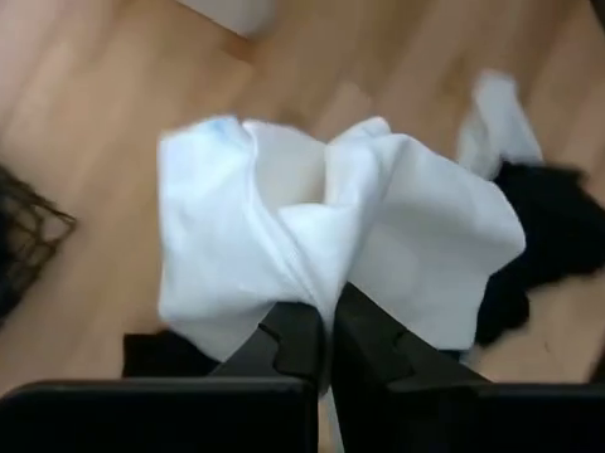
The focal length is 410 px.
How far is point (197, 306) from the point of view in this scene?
0.346ft

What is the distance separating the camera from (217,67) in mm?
399

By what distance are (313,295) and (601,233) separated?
15.46 inches

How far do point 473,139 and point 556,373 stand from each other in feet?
0.84

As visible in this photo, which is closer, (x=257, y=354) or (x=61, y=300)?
(x=257, y=354)

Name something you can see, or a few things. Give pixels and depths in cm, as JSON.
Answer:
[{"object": "white cloth", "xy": [328, 227], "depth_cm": 10.1}]

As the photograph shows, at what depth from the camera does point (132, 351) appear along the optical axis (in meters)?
0.36

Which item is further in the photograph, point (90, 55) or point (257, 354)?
point (90, 55)

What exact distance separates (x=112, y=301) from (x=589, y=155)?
1.659 feet

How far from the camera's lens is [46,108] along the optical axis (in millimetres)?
380

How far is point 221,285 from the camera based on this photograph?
0.10m

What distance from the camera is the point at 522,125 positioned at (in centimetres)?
42.0

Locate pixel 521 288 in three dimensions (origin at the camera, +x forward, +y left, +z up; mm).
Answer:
(376, -196, -56)

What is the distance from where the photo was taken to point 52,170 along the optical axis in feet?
1.25

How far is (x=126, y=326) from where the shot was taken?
38.6 centimetres

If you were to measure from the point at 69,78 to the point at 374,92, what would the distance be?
30.0cm

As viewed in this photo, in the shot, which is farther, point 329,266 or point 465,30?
point 465,30

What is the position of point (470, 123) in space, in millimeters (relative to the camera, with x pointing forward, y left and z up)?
(413, -166, 102)
